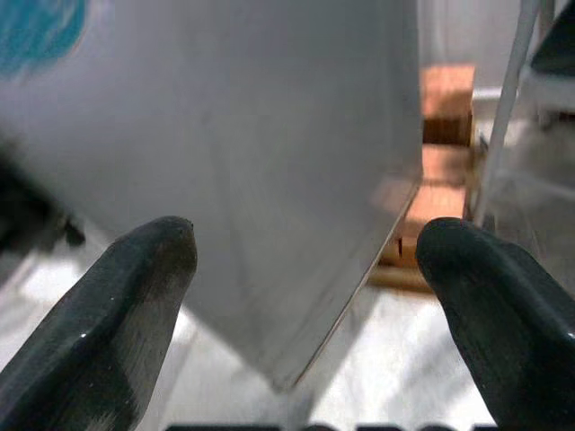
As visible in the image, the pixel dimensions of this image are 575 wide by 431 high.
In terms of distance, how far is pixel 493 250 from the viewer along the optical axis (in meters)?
0.075

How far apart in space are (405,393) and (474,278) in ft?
2.308

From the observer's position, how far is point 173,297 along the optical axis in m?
0.085

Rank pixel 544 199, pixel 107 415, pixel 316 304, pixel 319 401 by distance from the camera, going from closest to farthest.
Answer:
1. pixel 107 415
2. pixel 316 304
3. pixel 319 401
4. pixel 544 199

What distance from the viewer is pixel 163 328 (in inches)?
3.17

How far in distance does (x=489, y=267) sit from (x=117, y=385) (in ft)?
0.242

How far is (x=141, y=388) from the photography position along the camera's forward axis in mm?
71

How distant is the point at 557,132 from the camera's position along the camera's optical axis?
35.36 inches

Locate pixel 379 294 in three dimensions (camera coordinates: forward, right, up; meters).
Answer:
(0.811, 0.205, -0.174)

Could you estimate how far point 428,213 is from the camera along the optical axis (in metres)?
0.710

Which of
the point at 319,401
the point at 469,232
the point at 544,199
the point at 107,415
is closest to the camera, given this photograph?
the point at 107,415

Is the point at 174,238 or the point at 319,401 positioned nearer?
the point at 174,238

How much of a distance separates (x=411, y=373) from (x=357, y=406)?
0.399 ft

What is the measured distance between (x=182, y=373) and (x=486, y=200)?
781mm

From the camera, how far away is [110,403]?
0.062m

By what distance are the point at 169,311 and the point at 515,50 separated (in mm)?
711

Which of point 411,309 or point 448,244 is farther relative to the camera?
point 411,309

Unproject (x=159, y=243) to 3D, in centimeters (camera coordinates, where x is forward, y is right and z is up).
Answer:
(7.7, -2.7, -0.6)

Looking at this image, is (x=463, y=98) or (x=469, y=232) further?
(x=463, y=98)

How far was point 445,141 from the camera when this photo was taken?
35.11 inches

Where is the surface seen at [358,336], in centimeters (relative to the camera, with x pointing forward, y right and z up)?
(77.1, 15.0, -25.3)

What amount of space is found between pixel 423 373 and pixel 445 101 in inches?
23.71

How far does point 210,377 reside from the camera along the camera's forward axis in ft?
2.667
